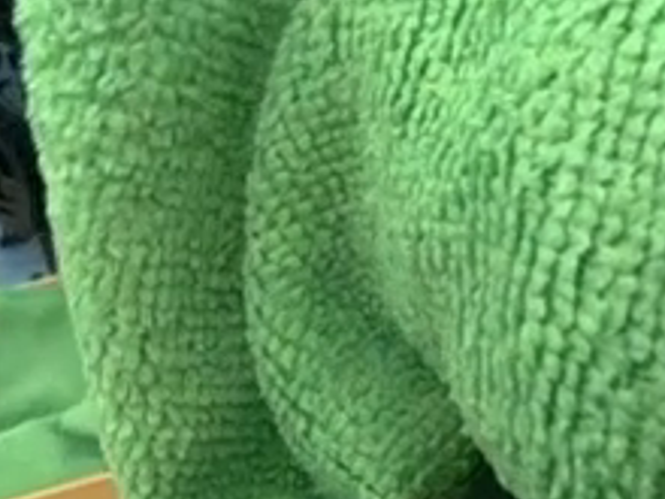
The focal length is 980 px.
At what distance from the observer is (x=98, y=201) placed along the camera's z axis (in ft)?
0.348

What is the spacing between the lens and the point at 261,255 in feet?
0.348

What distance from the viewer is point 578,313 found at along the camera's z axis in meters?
0.071

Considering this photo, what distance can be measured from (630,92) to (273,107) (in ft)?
0.142

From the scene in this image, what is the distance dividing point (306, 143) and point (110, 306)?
0.090 ft

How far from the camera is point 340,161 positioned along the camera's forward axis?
100 millimetres

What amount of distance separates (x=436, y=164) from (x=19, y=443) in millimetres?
401

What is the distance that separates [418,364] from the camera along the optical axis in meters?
0.100

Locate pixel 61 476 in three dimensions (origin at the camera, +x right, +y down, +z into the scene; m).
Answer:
(-0.113, 0.097, 0.437)

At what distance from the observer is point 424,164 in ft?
0.280

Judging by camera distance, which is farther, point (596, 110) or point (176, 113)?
point (176, 113)

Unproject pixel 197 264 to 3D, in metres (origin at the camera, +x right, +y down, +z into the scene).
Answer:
(-0.014, 0.002, 0.108)

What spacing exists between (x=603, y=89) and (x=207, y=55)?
0.046m

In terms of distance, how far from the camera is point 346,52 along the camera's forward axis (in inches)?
3.81

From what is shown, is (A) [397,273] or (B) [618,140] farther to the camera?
(A) [397,273]

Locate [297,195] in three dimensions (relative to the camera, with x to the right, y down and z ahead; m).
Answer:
(-0.003, -0.005, 0.103)

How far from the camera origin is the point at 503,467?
78 millimetres

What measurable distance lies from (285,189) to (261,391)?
2.3 cm

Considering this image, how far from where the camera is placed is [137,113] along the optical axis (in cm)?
10.4

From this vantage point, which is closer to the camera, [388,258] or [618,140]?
[618,140]
